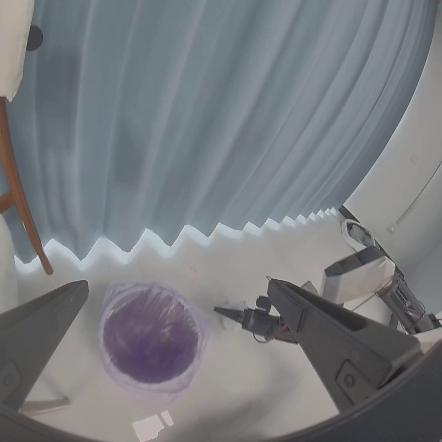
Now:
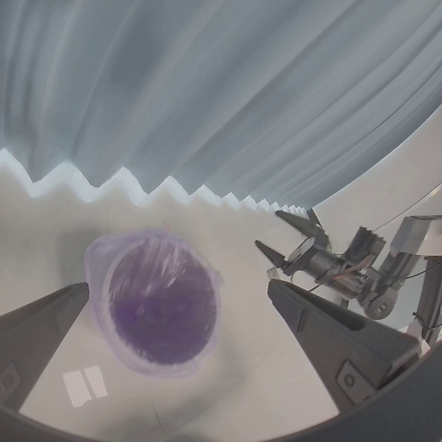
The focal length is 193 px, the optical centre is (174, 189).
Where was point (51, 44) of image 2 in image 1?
[68, 177]
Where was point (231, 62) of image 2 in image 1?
[199, 135]
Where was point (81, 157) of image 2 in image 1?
[112, 232]
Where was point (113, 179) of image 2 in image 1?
[140, 241]
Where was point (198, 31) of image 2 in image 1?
[159, 139]
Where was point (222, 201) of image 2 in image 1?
[242, 232]
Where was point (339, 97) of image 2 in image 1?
[313, 111]
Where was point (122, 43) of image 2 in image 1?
[114, 154]
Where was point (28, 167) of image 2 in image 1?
[74, 250]
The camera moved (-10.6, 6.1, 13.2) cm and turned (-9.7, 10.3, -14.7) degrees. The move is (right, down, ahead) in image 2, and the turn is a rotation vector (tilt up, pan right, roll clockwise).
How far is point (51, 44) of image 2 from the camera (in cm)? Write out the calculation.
Match in image 1: (68, 177)
Lens distortion: too large to triangulate
Depth by eye ≈ 22.7 cm
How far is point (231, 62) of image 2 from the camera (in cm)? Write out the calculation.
Match in image 1: (199, 135)
Lens distortion: too large to triangulate
Depth by eye ≈ 38.7 cm
